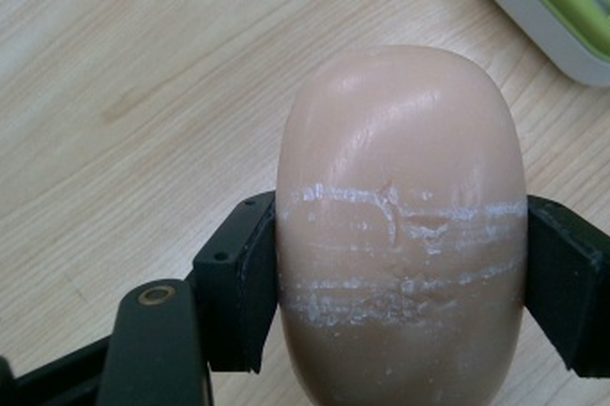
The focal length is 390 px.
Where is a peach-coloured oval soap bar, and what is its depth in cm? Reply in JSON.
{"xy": [401, 192], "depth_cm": 7.3}
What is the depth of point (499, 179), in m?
0.077
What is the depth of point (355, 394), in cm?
7.9
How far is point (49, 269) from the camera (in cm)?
17.2
